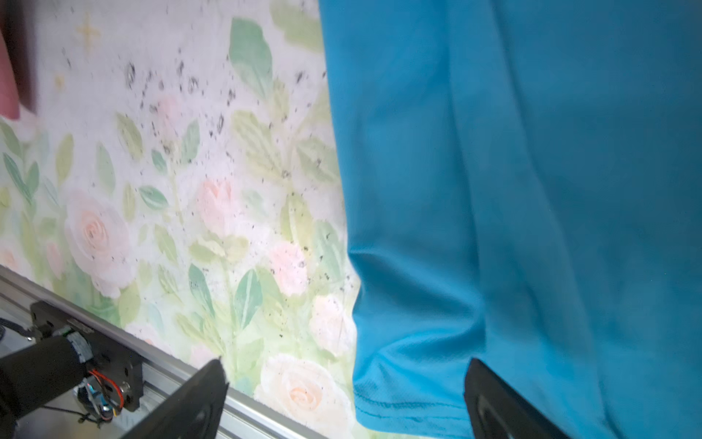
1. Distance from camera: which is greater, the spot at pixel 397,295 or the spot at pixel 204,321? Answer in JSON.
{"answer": "spot at pixel 204,321"}
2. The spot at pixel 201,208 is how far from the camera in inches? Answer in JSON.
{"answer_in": 8.0}
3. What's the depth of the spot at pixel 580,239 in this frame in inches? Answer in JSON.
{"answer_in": 4.6}
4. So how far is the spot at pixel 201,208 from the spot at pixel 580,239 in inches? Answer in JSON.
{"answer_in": 9.8}
